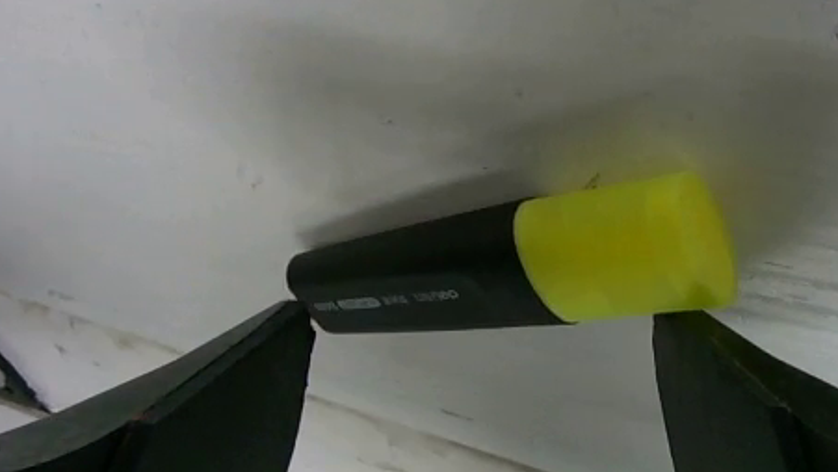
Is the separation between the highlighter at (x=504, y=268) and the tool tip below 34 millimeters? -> yes
